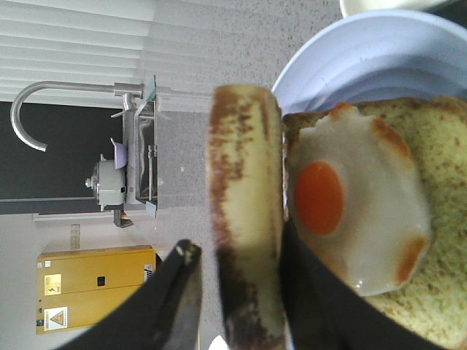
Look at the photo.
Figure out the distance from the fingertips to the fried egg near 357,212. Measure in cm.
7.1 cm, roughly.
Estimate the vertical offset, in the end effector's frame, from the end-effector axis to the bread near 245,212. Measure in cm.
Should be 2.3 cm up.
how far left-right is the bread near 245,212 relative to the hand
Measure in cm.
About 0.1 cm to the right, I think.
